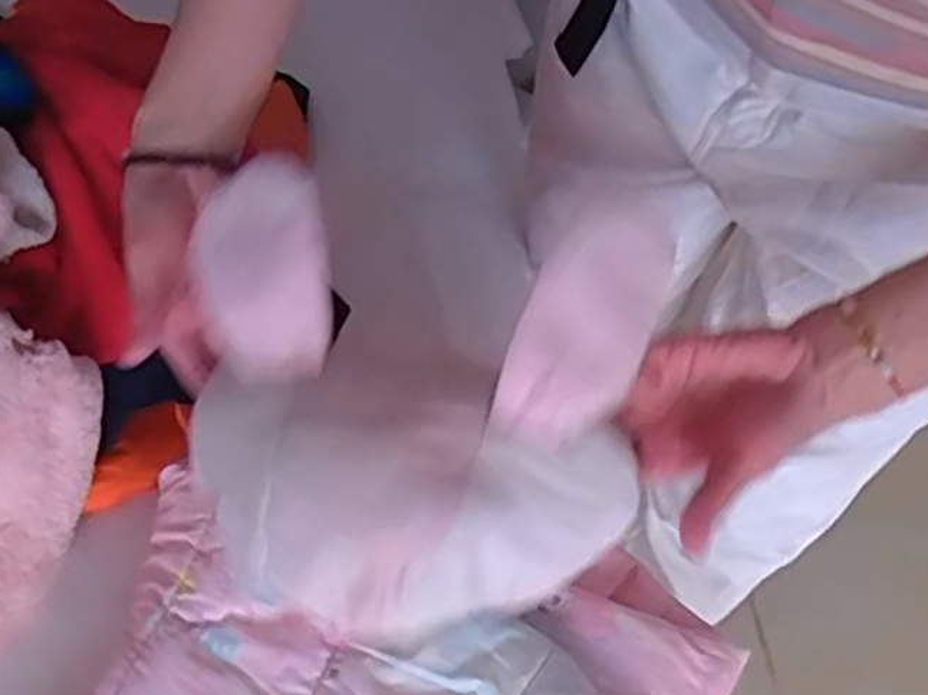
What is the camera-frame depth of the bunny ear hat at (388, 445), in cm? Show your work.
Edge pixels: (202, 211), (604, 552)
True span across the view: about 24.9 cm
Apparent span = sqrt((604 - 202)^2 + (552 - 211)^2) = 527 px
Focal length: about 920 px
Distance = focal length * true span / apparent span = 920 * 24.9 / 527 = 43.5 cm
